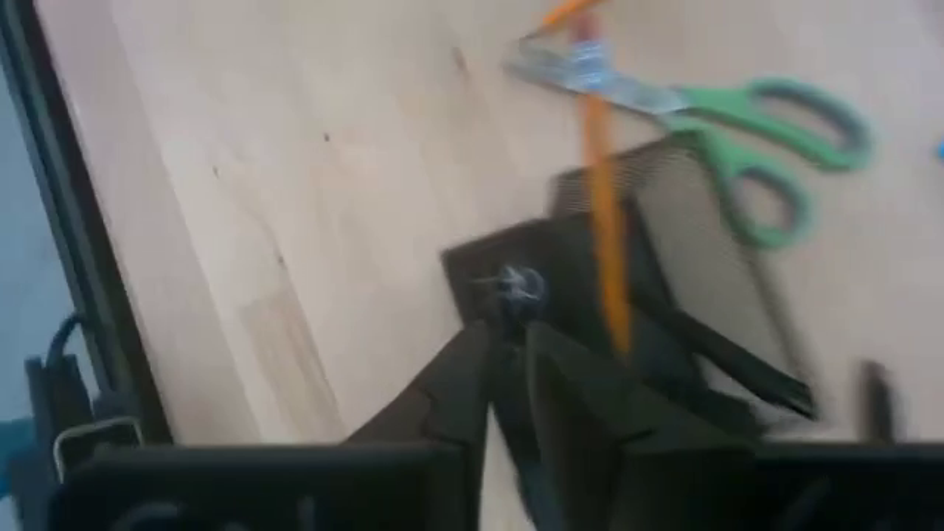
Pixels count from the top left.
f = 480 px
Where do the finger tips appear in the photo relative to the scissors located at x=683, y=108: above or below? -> In the photo, the finger tips are below the scissors located at x=683, y=108.
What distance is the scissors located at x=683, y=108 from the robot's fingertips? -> The separation between the fingertips and the scissors located at x=683, y=108 measures 0.207 metres.
